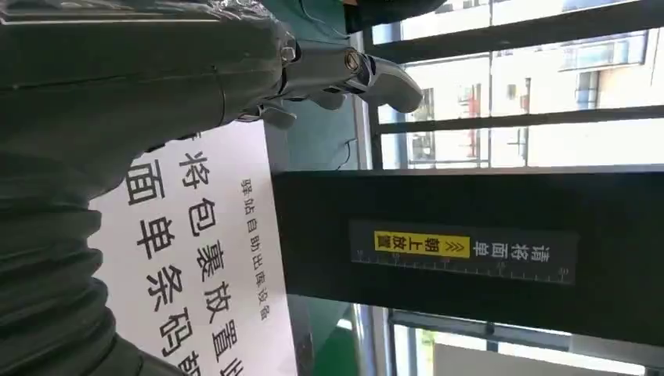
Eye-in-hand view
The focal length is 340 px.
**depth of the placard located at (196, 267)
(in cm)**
24.4 cm

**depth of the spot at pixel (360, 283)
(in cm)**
31.9 cm

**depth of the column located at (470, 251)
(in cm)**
26.8 cm

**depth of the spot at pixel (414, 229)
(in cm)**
28.3 cm

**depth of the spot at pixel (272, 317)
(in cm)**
33.7 cm

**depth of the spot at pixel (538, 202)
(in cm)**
24.0 cm

